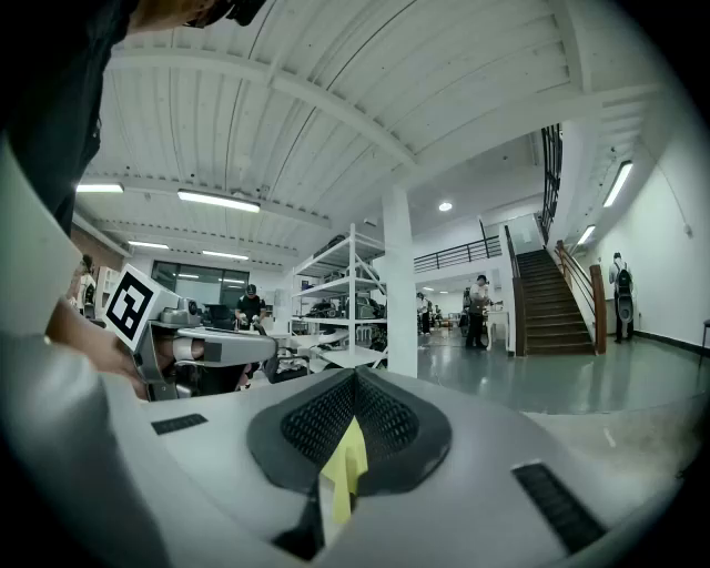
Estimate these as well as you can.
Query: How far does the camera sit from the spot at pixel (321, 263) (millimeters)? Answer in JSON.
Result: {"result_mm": 2549}
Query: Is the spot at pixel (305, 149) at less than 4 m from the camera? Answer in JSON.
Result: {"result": true}
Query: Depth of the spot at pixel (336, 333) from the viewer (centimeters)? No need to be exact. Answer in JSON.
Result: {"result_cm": 210}
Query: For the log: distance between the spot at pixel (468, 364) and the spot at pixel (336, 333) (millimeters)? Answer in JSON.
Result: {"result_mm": 2058}
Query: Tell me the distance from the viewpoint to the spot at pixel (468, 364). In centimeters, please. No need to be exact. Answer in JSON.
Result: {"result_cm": 215}
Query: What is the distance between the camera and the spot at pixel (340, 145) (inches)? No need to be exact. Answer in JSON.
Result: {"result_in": 63}
